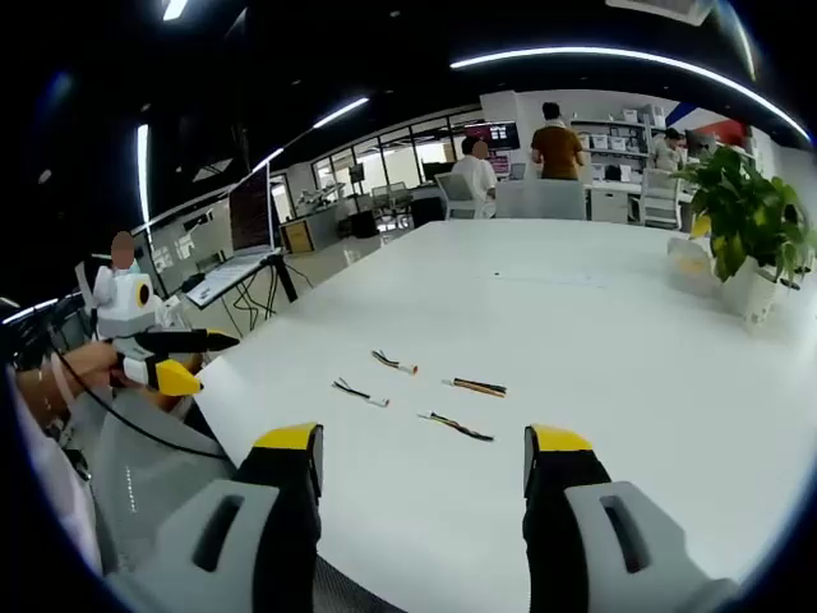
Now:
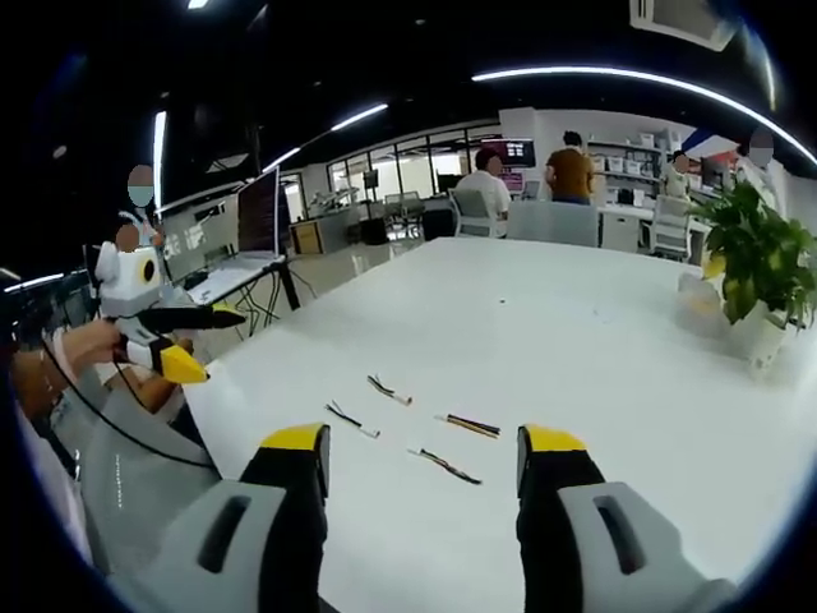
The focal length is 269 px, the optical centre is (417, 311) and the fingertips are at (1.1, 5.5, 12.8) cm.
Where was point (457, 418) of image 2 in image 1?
[463, 381]
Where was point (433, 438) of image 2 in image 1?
[441, 401]
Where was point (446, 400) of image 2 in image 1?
[450, 366]
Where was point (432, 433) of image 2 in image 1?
[440, 397]
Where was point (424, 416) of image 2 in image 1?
[431, 382]
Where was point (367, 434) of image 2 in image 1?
[375, 404]
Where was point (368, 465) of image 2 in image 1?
[376, 432]
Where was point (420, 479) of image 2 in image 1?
[429, 440]
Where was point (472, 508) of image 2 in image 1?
[486, 465]
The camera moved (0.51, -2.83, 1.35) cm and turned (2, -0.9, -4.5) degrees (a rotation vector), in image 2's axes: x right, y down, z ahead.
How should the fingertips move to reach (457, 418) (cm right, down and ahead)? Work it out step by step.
Same point in image 1: (463, 381)
Lens distortion: too large to triangulate
Estimated depth ≈ 32.0 cm
Right of the camera ≈ 5.0 cm
Down from the camera ≈ 13.5 cm
Offset = (right, down, depth) − fingertips = (5.0, 13.5, 32.0) − (1.1, 5.5, 12.8) = (3.9, 8.0, 19.2) cm
Between the fingers? no
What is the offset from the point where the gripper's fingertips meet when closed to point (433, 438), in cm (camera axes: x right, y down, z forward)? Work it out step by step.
Same point in image 1: (441, 401)
Lens distortion: too large to triangulate
Estimated depth ≈ 29.6 cm
Right of the camera ≈ 1.9 cm
Down from the camera ≈ 15.1 cm
Offset = (right, down, depth) − fingertips = (1.9, 15.1, 29.6) − (1.1, 5.5, 12.8) = (0.8, 9.6, 16.8) cm
Between the fingers? no
